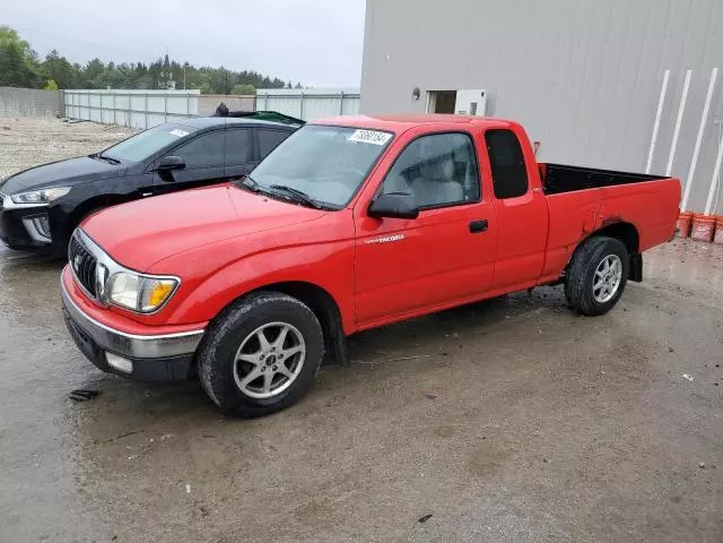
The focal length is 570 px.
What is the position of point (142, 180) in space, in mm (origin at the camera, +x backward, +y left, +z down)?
(-6297, 2409, -1002)

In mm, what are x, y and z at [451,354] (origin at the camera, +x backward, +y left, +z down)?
(-4641, -729, 674)

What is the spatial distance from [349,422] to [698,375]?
2848 millimetres

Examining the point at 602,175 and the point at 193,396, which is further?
the point at 602,175

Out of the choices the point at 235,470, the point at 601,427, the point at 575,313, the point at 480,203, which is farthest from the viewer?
the point at 575,313

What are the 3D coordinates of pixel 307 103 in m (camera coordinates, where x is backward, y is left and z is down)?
(-23.95, 2.25, -7.03)

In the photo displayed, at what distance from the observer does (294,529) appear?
2666 millimetres

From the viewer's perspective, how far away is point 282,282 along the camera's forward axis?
347cm

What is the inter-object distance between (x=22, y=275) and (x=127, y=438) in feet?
12.2

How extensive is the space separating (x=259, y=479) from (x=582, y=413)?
7.07 feet

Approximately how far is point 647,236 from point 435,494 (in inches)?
158

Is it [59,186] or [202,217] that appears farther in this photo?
[59,186]

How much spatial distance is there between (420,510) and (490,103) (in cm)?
1194

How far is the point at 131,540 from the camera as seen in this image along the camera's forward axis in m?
2.57

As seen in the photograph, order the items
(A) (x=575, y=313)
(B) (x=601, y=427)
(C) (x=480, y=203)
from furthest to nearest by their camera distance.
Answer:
(A) (x=575, y=313)
(C) (x=480, y=203)
(B) (x=601, y=427)

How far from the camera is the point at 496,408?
12.5ft

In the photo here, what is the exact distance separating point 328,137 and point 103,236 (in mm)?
1815

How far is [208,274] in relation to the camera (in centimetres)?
317

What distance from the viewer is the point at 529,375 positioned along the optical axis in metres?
4.33

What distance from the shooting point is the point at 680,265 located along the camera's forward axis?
7.85 m

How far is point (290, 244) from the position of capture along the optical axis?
11.3 ft

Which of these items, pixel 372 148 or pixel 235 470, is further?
pixel 372 148

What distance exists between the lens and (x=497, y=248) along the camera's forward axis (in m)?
4.48
